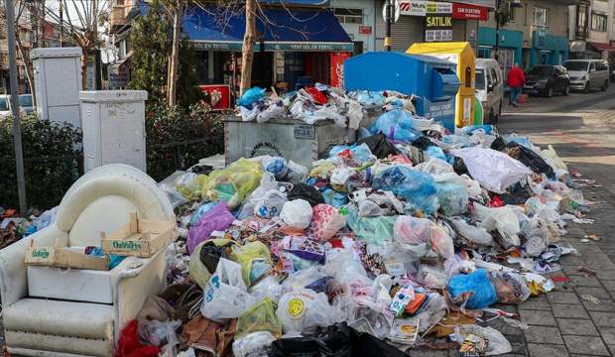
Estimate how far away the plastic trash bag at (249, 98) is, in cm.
776.2
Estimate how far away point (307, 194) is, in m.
5.883
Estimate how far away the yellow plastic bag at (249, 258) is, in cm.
463.7
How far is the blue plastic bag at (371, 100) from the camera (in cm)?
845.3
